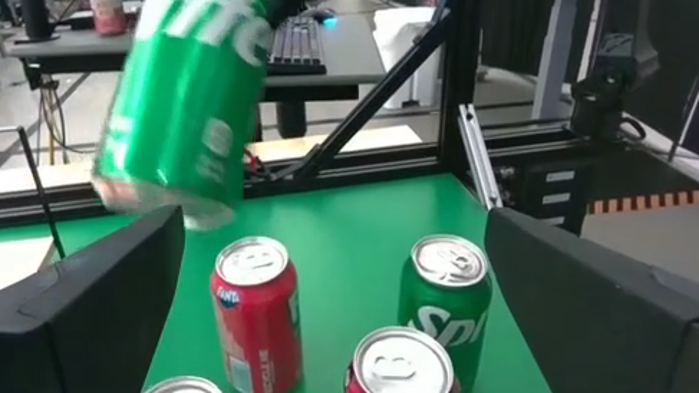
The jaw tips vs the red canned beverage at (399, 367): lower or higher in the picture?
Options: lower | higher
higher
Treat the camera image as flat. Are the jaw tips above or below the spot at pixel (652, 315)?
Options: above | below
above
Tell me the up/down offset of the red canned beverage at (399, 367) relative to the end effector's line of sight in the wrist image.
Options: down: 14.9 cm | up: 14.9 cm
down: 14.9 cm
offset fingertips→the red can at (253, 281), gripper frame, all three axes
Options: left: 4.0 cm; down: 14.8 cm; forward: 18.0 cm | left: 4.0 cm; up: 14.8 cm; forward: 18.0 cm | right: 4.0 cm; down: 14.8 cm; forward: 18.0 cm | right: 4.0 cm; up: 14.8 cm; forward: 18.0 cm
left: 4.0 cm; down: 14.8 cm; forward: 18.0 cm
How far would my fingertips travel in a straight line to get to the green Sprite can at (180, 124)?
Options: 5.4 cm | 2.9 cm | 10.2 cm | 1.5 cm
10.2 cm
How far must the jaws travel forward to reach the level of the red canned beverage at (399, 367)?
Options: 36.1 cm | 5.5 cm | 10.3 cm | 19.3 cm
10.3 cm
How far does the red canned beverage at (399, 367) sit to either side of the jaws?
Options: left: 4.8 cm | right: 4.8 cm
right: 4.8 cm
